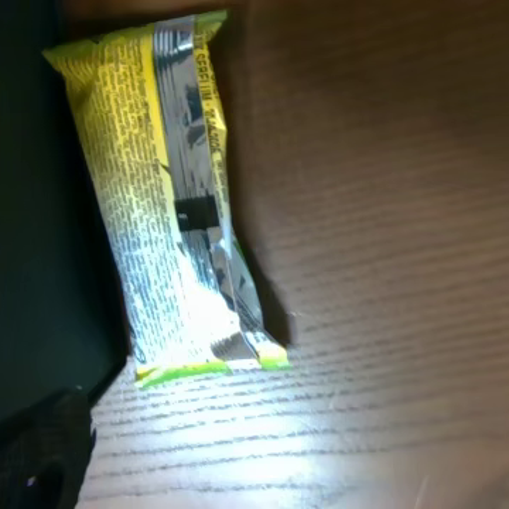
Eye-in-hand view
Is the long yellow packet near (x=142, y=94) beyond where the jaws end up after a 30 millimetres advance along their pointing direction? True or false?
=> True.
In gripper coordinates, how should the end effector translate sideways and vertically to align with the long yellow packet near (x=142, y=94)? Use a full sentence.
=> To line the gripper up with the long yellow packet near (x=142, y=94) in its own frame, it should move 1.8 inches left and 2.3 inches up.
